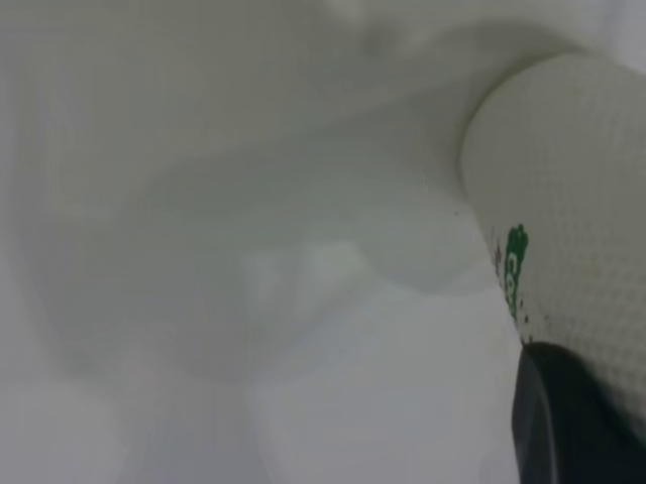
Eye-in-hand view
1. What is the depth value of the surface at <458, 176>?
Close to 22.1 centimetres.
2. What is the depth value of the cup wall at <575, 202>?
Close to 13.6 centimetres.
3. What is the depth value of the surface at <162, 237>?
Close to 20.5 centimetres.
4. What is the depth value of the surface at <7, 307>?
Close to 20.4 centimetres.
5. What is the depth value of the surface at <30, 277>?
Close to 20.1 centimetres.
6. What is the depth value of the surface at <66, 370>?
Close to 22.2 centimetres.
